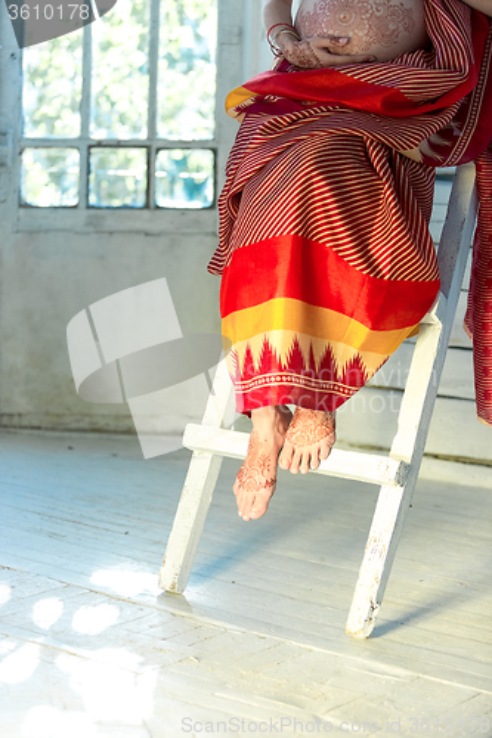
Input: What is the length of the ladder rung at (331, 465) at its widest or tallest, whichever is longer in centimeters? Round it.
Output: 46
